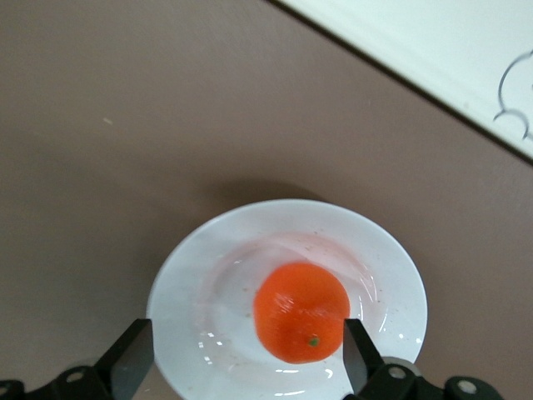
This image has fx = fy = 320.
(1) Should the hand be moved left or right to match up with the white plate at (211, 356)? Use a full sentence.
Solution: With respect to the fingers, the white plate at (211, 356) is located on the left.
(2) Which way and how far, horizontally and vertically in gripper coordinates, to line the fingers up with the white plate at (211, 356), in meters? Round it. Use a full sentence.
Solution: The in-plane displacement from the gripper axis to the white plate at (211, 356) amounts to 0.04 meters left and 0.09 meters down.
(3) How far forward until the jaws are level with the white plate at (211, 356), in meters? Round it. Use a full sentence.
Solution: Ignoring sideways offset, the white plate at (211, 356) is ahead of the fingertips along the approach axis by 0.12 meters.
